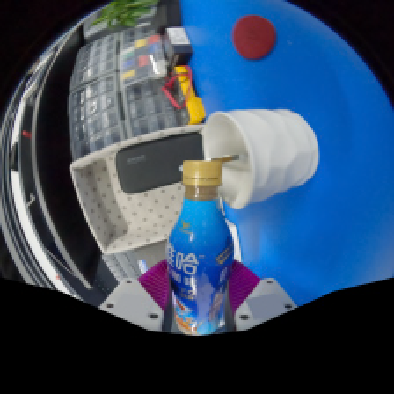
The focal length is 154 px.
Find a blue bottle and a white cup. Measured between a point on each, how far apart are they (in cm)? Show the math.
Blue bottle: pixel (199, 247), depth ≈ 9.0 cm
White cup: pixel (270, 148), depth ≈ 8.7 cm
Difference in the image plane ≈ 7.6 cm
Depth difference = 9.0 - 8.7 = 0.3 cm
Straight-line distance = sqrt(difference in the image plane^2 + depth difference^2) = sqrt(7.6^2 + 0.3^2) = 7.6 cm
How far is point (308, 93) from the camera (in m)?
0.090
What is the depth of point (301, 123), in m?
0.105
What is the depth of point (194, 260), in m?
0.090
